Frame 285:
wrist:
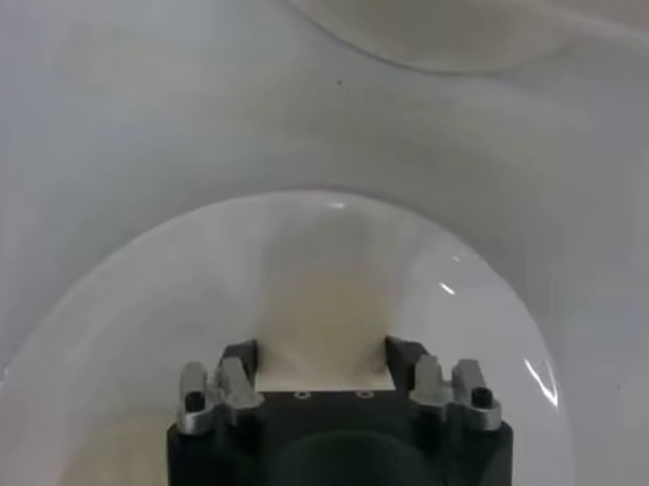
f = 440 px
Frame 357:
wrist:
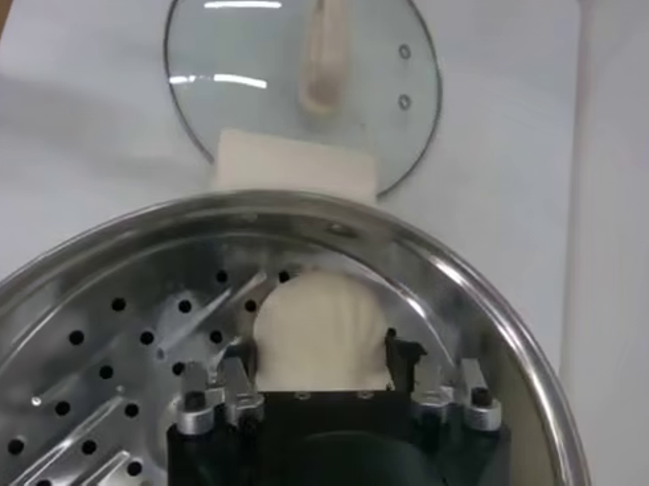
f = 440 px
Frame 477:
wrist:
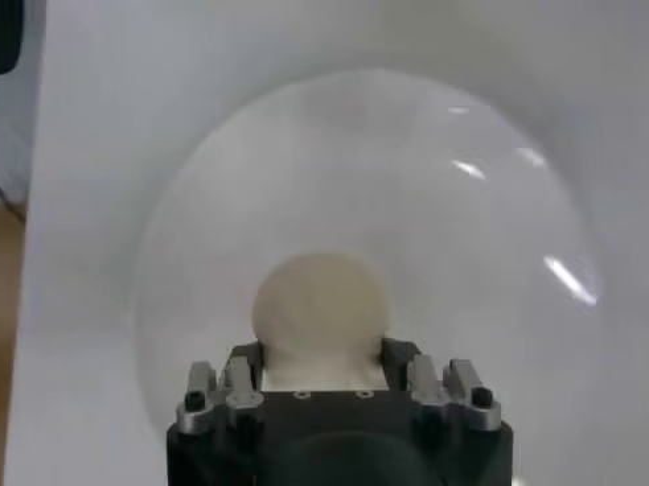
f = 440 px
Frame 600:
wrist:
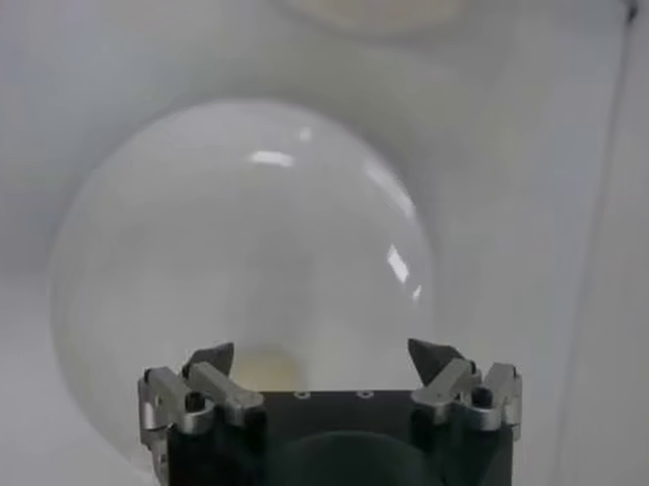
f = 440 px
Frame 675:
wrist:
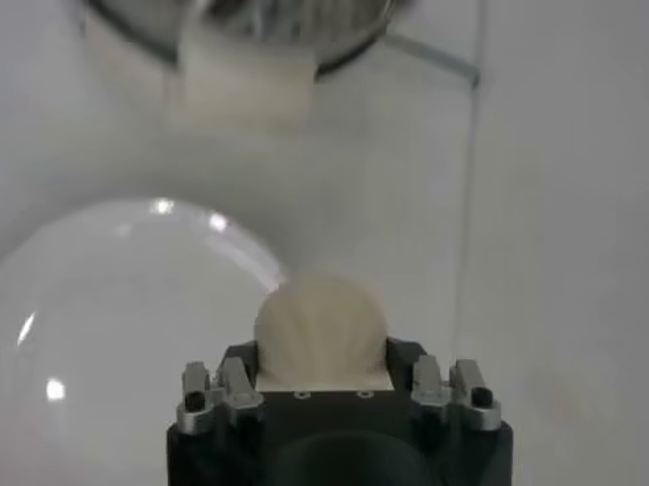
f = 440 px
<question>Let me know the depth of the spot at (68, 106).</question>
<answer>about 15.6 inches</answer>
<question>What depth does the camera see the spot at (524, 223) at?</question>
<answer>about 19.0 inches</answer>
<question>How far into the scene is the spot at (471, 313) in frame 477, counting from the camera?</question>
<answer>about 12.3 inches</answer>
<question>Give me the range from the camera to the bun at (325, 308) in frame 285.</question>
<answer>about 9.2 inches</answer>
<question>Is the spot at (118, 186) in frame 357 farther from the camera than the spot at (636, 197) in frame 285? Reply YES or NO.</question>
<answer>YES</answer>
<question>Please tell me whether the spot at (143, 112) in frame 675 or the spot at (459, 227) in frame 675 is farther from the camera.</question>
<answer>the spot at (459, 227) in frame 675</answer>
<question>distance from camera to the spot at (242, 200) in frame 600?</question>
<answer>about 14.1 inches</answer>
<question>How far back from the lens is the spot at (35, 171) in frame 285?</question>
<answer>about 8.3 inches</answer>
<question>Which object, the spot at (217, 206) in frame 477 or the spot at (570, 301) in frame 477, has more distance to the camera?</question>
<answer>the spot at (570, 301) in frame 477</answer>
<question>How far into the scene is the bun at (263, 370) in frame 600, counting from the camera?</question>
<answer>about 14.5 inches</answer>
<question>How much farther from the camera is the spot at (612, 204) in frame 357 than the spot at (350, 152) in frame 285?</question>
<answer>9.3 inches</answer>
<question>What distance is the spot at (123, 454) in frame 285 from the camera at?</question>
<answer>about 8.3 inches</answer>
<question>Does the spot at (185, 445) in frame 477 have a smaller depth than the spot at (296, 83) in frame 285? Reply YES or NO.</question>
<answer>YES</answer>
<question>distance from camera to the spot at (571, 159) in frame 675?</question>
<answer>about 17.4 inches</answer>
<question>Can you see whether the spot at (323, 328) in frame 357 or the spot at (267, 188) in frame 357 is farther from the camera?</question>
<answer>the spot at (323, 328) in frame 357</answer>
